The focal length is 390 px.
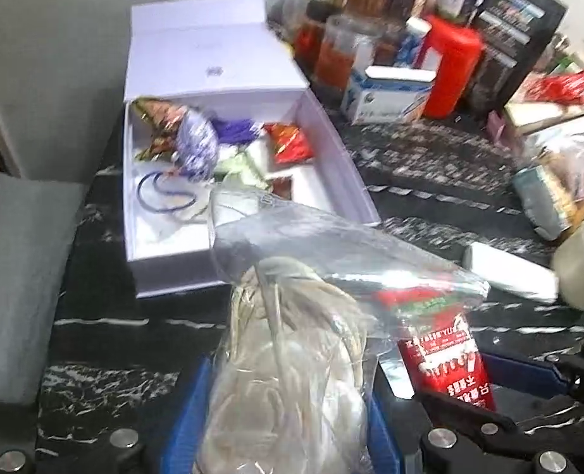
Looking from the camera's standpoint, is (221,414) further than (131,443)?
Yes

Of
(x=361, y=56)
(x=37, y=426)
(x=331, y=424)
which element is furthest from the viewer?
(x=361, y=56)

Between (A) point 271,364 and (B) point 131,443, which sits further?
(A) point 271,364

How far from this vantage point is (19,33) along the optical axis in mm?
574

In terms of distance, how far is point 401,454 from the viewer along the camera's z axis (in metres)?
0.07

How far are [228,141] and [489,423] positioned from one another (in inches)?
15.91

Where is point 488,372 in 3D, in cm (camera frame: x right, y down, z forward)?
(10.6, 7.0, 17.9)

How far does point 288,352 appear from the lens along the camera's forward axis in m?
0.11

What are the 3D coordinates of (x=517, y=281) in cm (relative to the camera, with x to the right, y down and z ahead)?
(25.8, 4.7, 39.0)

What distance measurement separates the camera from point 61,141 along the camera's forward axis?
32.61 inches

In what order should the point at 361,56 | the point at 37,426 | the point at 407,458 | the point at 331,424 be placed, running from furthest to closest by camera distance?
1. the point at 361,56
2. the point at 37,426
3. the point at 331,424
4. the point at 407,458

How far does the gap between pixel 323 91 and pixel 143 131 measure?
28.6 cm

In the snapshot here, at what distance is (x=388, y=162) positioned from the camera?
493mm

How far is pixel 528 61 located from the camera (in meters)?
0.48

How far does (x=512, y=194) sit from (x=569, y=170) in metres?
0.10

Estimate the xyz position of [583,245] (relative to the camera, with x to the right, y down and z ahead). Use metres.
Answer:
(0.345, 0.003, 0.365)

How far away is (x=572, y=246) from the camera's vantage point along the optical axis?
1.272ft

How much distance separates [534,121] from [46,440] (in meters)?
0.74

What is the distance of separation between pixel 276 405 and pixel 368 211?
0.28m

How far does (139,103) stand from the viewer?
0.39 m

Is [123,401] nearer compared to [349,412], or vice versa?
[349,412]

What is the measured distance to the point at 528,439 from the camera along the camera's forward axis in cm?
10.8

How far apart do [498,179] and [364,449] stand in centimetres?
54.2
